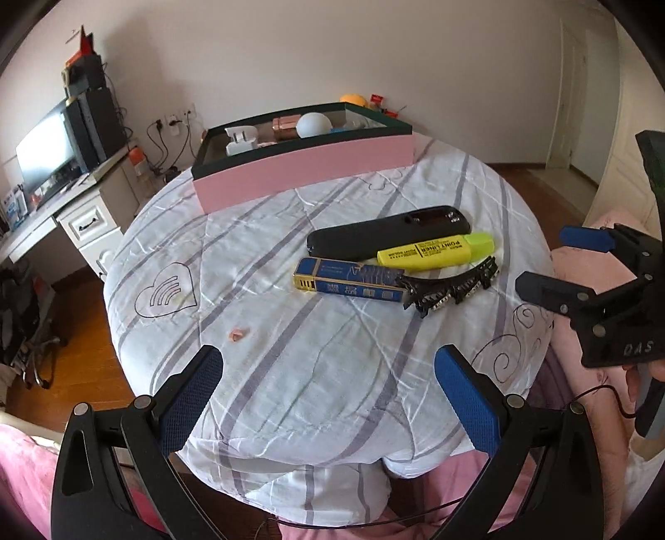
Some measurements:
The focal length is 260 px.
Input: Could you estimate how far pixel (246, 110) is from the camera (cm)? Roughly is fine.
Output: 111 cm
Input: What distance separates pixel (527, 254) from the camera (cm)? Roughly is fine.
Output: 18 cm
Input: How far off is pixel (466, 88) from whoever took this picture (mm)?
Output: 1287 mm
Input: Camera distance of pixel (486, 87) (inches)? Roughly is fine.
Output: 51 in
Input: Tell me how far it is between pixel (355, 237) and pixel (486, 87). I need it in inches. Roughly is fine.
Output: 85 in
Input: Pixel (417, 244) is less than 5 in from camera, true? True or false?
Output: False
